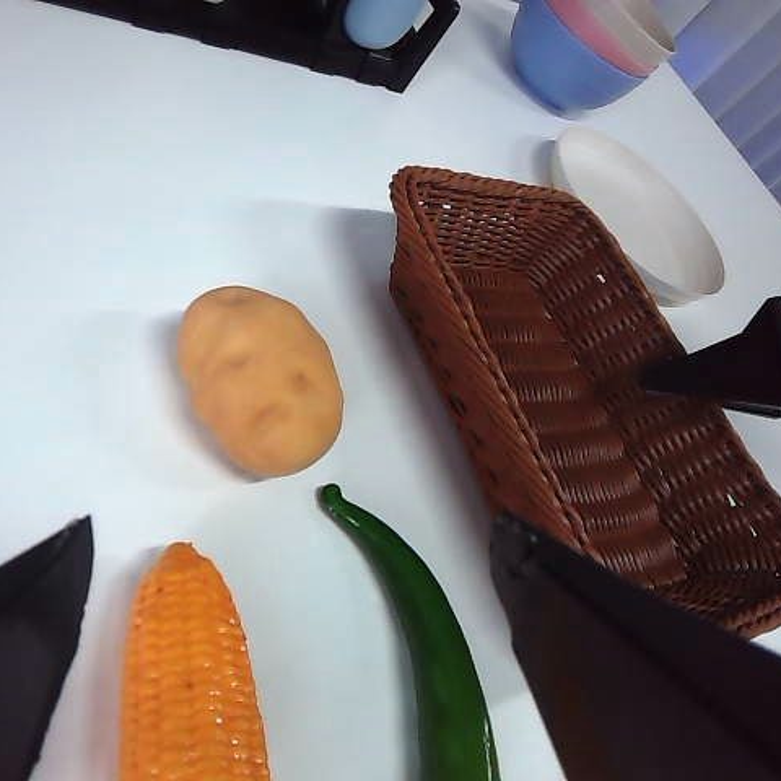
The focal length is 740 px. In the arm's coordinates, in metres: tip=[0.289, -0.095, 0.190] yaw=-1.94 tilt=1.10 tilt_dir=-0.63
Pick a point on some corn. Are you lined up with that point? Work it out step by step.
Corn: at (192, 724)
Where the gripper would land, going straight down: (69, 754)
Gap right in the image ~ 0.026 m
Gap up in the image ~ 0.002 m
Image right, in the arm's axes = (cos(yaw), sin(yaw)) = (cos(-1.94), sin(-1.94)) = (-0.361, -0.933)
Image up, in the arm's axes = (-sin(yaw), cos(yaw)) = (0.933, -0.361)
Move = gap right * image right + gap up * image up = 0.026 * (-0.361, -0.933) + 0.002 * (0.933, -0.361) = (-0.008, -0.025) m
Goal = tip + move = (0.289, -0.095) + (-0.008, -0.025) = (0.281, -0.120) m
Distance to move = sqrt((-0.008)**2 + (-0.025)**2) = 0.026 m
Lined up (within 0.02 m)? 0.026 >= 0.02, so no
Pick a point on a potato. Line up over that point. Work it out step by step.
Potato: at (257, 370)
Where the gripper would land, going straight down: (69, 754)
Gap right in the image ~ 0.036 m
Gap up in the image ~ 0.133 m
Image right, in the arm's axes = (cos(yaw), sin(yaw)) = (cos(-1.94), sin(-1.94)) = (-0.361, -0.933)
Image up, in the arm's axes = (-sin(yaw), cos(yaw)) = (0.933, -0.361)
Move = gap right * image right + gap up * image up = 0.036 * (-0.361, -0.933) + 0.133 * (0.933, -0.361) = (0.111, -0.082) m
Goal = tip + move = (0.289, -0.095) + (0.111, -0.082) = (0.400, -0.177) m
Distance to move = sqrt(0.111**2 + (-0.082)**2) = 0.138 m
Lined up already (within 0.02 m)? 0.138 >= 0.02, so no
